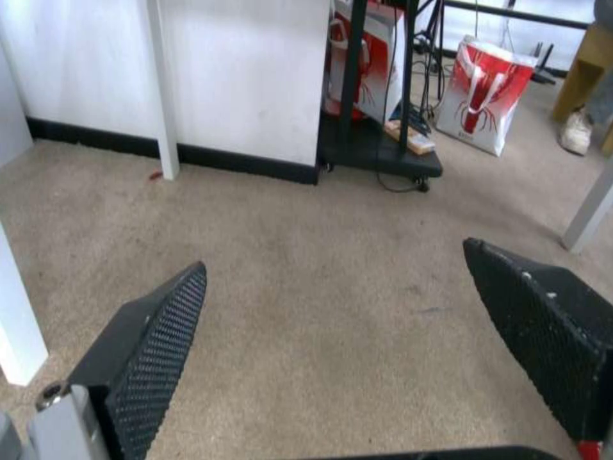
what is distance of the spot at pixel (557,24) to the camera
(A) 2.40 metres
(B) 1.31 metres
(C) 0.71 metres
A
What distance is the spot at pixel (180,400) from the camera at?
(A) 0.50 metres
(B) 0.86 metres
A
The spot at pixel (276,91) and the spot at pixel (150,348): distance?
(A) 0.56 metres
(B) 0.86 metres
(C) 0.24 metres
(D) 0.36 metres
B
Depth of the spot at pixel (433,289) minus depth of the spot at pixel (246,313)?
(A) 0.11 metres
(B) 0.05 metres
A
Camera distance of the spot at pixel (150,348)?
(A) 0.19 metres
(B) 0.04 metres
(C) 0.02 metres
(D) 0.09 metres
D
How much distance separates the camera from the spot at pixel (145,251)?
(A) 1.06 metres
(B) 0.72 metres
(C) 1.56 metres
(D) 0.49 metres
B
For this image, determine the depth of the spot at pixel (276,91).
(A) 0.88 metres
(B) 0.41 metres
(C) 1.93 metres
A
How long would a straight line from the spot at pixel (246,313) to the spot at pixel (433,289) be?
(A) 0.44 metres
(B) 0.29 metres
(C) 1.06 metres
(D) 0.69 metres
A
